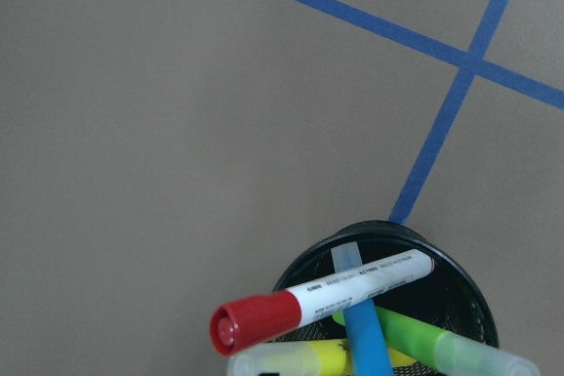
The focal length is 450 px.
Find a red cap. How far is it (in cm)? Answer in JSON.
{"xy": [244, 322], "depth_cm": 13.5}
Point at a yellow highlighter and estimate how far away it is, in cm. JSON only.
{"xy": [315, 360], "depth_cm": 15.9}
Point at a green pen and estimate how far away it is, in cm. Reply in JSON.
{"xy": [469, 361], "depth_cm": 14.2}
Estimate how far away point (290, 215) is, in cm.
27.6
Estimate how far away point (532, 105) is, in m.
0.26
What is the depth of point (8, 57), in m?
0.32
